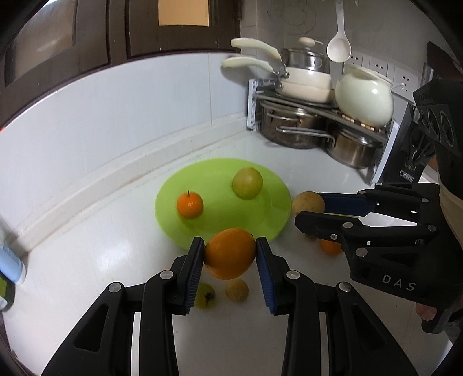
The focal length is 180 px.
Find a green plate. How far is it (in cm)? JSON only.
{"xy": [262, 216], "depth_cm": 26.4}
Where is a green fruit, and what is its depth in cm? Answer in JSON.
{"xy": [248, 183], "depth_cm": 27.3}
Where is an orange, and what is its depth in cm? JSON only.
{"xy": [230, 252], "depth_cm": 10.3}
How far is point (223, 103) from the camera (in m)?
0.44
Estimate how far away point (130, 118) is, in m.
0.29
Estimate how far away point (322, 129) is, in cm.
41.3
